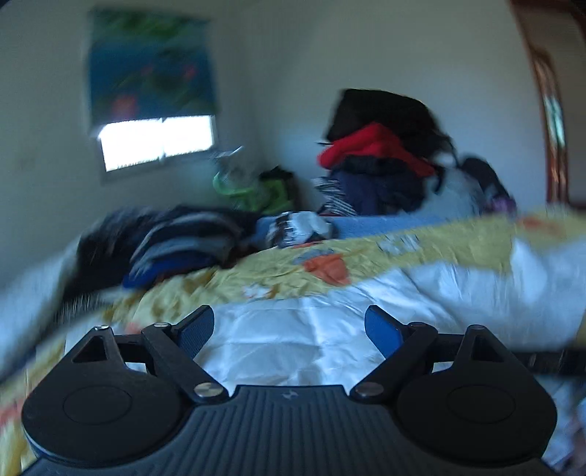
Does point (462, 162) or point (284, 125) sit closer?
point (462, 162)

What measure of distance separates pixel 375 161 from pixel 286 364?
1.289m

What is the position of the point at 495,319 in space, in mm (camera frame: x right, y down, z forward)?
(233, 84, 237)

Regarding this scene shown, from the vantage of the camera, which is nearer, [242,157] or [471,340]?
[471,340]

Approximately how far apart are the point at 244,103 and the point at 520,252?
2710mm

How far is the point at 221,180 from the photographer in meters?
2.007

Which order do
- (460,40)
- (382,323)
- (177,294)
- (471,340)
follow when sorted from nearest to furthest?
(471,340)
(382,323)
(177,294)
(460,40)

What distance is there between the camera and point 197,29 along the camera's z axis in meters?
1.898

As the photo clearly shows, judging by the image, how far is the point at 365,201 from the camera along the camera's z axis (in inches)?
54.86

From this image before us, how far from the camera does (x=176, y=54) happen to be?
1.806 m

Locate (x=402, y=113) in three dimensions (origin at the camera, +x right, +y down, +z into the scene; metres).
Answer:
(0.679, -0.787, 1.415)

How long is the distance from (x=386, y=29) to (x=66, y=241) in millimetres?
2784

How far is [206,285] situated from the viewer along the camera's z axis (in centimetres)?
52.9

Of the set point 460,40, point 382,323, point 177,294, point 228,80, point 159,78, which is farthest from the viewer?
point 228,80

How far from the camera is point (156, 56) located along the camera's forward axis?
5.463 feet

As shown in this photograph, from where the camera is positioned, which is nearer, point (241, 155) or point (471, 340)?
point (471, 340)

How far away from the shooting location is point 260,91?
247.4 centimetres

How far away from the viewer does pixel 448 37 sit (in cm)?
130.6

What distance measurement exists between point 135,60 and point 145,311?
214.7cm

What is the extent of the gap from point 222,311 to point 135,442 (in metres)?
0.308

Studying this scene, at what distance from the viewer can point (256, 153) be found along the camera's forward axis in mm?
2643

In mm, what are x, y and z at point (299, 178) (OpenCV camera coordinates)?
(95, -619, 2547)
